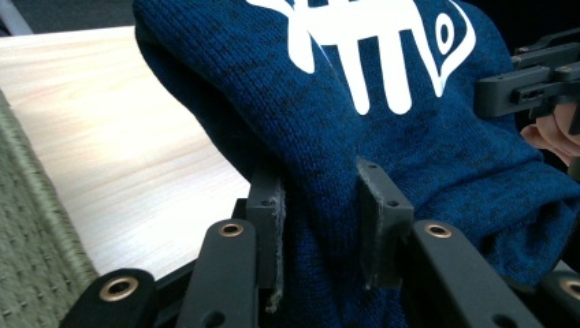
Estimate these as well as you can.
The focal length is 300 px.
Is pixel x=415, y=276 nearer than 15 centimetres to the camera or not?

Yep

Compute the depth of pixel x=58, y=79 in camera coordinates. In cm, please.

32.5 centimetres

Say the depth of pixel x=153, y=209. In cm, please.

27.6 centimetres

